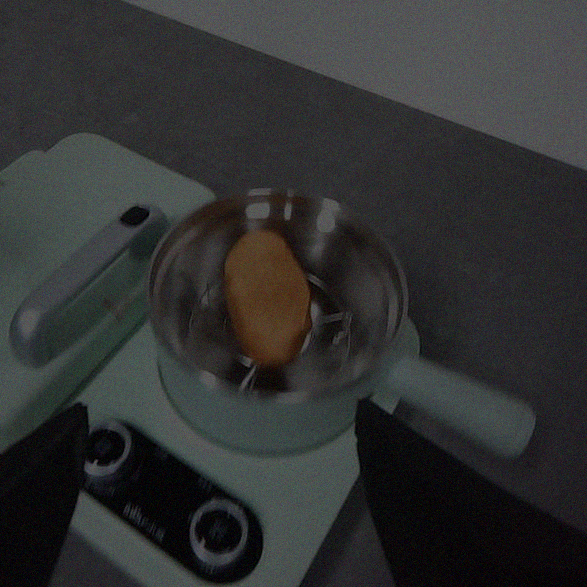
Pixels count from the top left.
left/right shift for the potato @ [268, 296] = 28 millimetres to the right
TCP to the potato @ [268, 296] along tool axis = 208 millimetres
